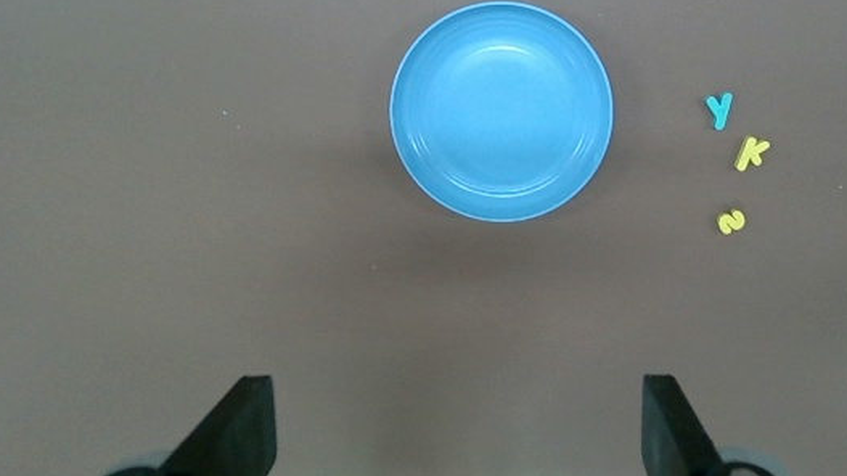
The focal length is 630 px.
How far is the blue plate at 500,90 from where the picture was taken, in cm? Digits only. 56.4
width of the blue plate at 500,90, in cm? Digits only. 19.5
